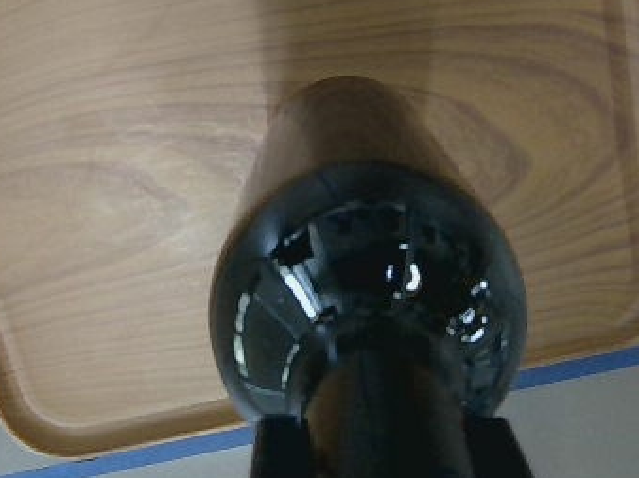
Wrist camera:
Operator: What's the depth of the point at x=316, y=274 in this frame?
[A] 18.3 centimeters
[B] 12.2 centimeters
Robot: A
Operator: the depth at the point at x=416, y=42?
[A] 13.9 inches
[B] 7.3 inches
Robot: A
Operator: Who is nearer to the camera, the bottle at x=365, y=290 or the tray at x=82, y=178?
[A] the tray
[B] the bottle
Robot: B
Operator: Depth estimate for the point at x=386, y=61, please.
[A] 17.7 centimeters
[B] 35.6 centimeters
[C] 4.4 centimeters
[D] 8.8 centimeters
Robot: B
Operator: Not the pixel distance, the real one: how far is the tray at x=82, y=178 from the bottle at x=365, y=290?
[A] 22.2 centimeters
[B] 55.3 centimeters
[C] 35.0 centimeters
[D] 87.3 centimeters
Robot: A
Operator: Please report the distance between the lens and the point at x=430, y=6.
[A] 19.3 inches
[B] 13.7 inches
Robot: B
